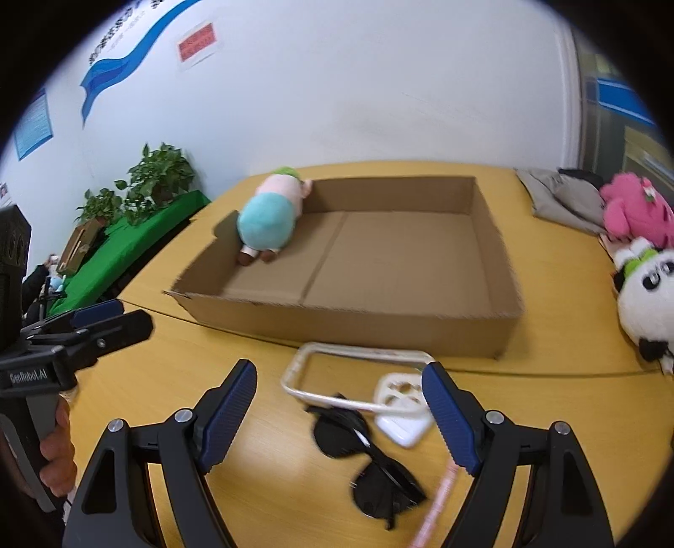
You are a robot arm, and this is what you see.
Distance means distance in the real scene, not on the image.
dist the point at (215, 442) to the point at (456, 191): 20.7 in
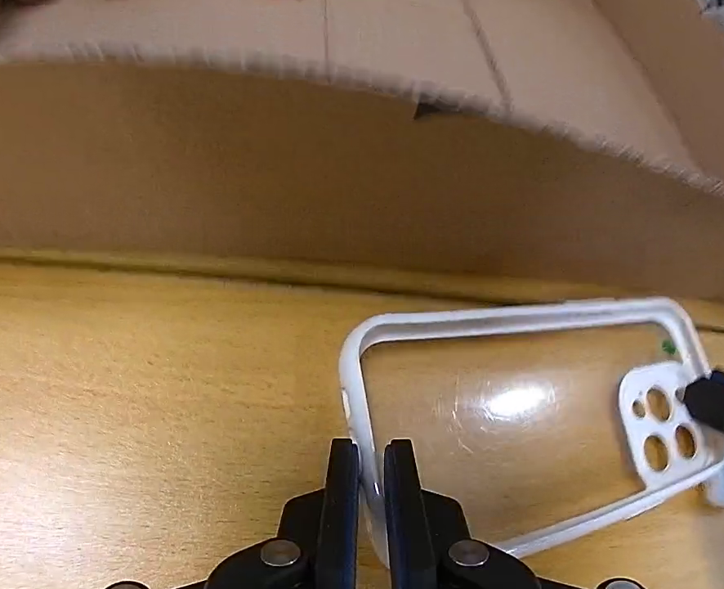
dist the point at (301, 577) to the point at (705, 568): 7.2 in
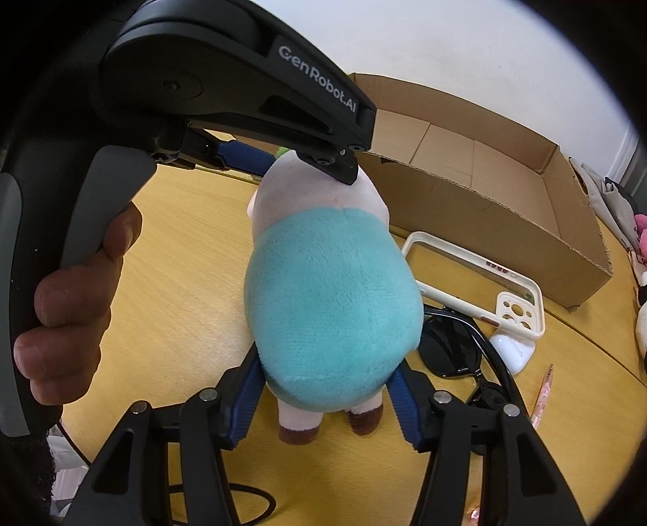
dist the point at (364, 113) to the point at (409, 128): 16.4 in
